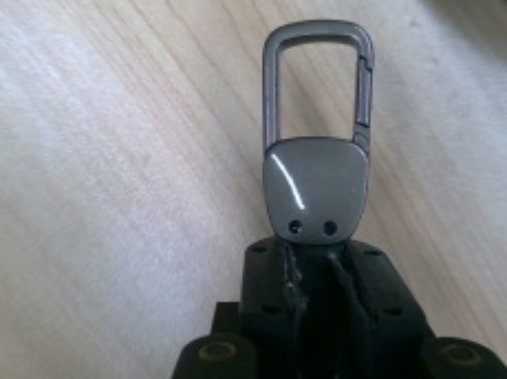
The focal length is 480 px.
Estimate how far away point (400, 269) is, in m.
0.13
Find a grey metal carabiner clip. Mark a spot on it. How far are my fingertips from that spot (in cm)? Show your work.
Where the fingertips would meet: at (310, 289), depth: about 11.2 cm
Grey metal carabiner clip: at (316, 168), depth: about 7.6 cm
Ahead = object depth - fingertip depth = 7.6 - 11.2 = -3.6 cm
Right of the fingertips: about -0.2 cm
Down from the fingertips: about -2.1 cm
Distance = sqrt(ahead^2 + right^2 + down^2) = sqrt((-3.6)^2 + (-0.2)^2 + (-2.1)^2) = 4.2 cm
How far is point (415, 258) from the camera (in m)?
0.13
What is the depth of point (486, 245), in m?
0.13
